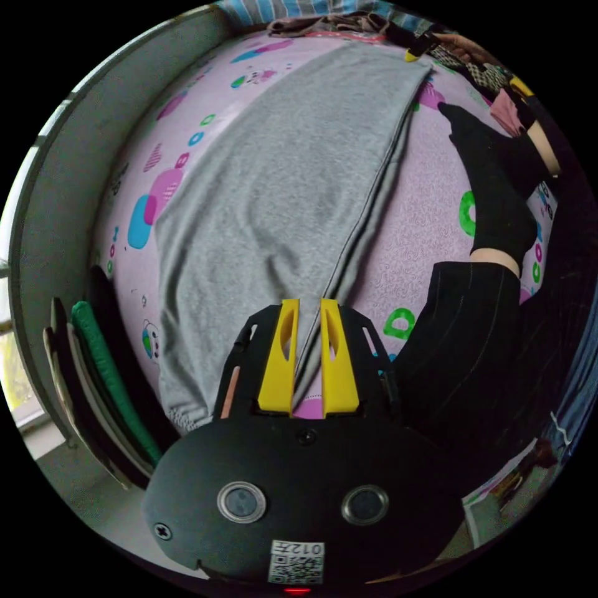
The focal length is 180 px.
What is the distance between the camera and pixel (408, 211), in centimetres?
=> Somewhere near 20.0 centimetres.
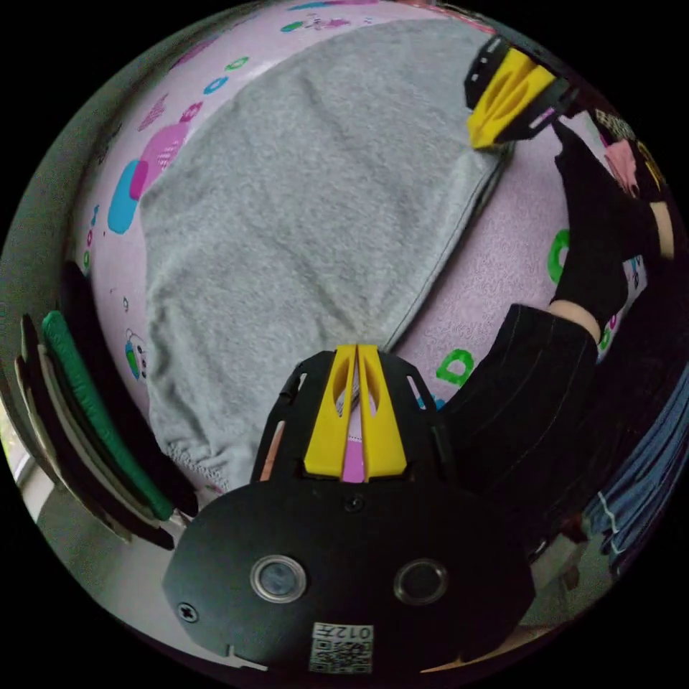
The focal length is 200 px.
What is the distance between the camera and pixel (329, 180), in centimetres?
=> Somewhere near 15.1 centimetres.
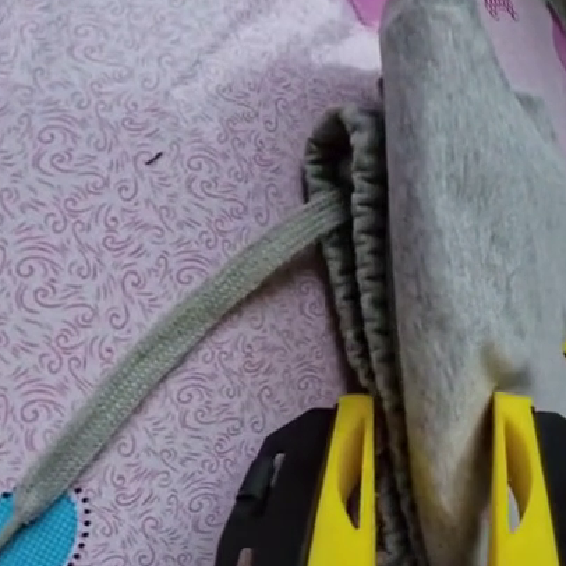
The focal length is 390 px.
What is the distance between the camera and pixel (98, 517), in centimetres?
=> Somewhere near 10.4 centimetres.
